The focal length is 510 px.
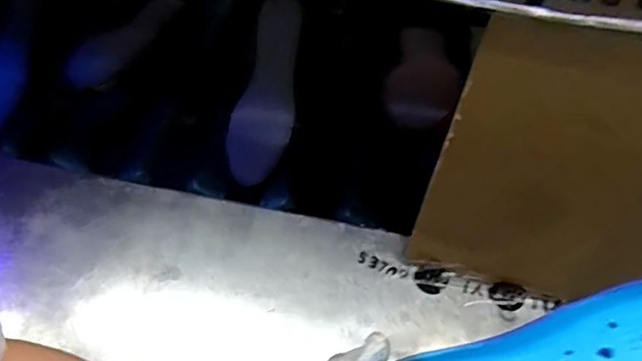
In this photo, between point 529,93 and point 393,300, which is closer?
point 529,93

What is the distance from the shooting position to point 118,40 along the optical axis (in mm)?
745

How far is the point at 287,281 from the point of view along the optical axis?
562 mm

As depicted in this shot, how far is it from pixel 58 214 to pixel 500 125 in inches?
20.10

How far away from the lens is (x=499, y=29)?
0.309 meters

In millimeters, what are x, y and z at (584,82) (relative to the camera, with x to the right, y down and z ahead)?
(166, -63, 333)

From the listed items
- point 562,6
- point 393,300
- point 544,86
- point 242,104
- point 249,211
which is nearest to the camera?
point 562,6

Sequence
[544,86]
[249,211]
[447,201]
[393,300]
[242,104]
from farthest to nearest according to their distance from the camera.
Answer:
[242,104]
[249,211]
[393,300]
[447,201]
[544,86]

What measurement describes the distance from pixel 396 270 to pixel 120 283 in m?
0.303

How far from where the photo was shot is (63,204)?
614mm

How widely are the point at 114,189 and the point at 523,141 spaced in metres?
0.475

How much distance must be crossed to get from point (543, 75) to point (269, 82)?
44.2 cm

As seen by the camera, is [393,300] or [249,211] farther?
[249,211]

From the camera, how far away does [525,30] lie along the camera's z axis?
0.305 m

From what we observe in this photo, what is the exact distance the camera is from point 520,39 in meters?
0.312

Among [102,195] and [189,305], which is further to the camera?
[102,195]

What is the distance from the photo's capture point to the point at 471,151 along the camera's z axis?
1.351ft

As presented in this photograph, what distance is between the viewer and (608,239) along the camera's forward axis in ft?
1.474

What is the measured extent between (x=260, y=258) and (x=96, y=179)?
243mm

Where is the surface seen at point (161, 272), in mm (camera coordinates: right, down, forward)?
(-178, 101, 562)

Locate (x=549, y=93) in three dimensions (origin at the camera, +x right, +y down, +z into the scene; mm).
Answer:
(152, -59, 350)

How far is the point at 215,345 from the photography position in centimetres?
53.7

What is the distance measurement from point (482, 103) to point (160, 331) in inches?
15.60
